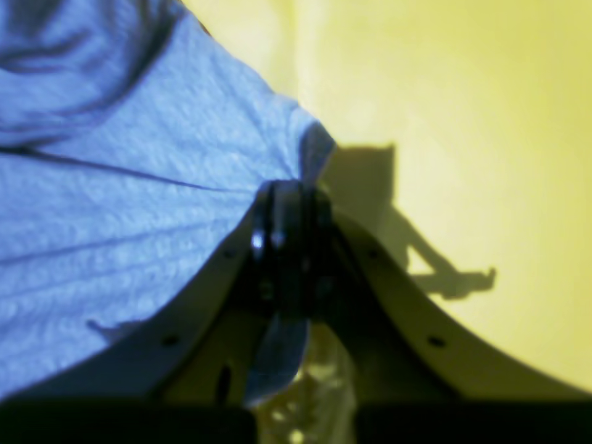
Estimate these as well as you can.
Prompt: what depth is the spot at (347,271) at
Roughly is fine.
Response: Roughly 8 centimetres.

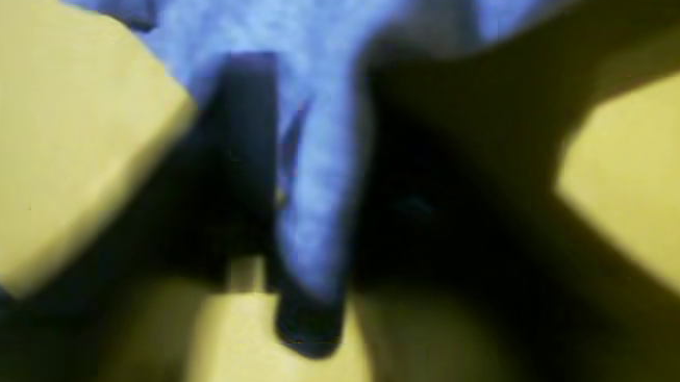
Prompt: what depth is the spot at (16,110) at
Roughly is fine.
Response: Roughly 23 centimetres.

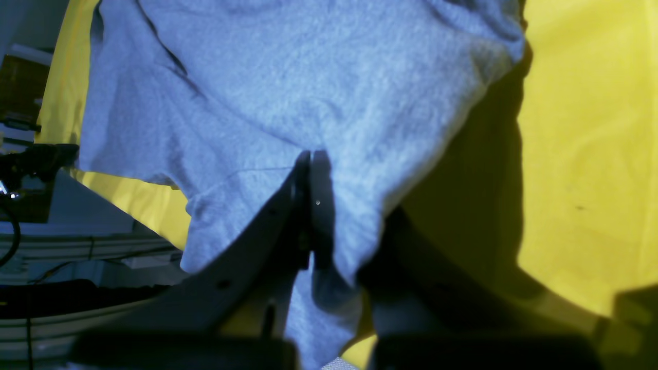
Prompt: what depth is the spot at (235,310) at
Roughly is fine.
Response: Roughly 5 centimetres.

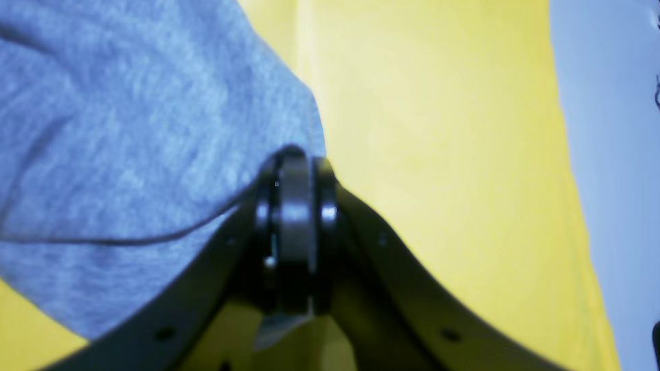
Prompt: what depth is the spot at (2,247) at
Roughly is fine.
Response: Roughly 12 centimetres.

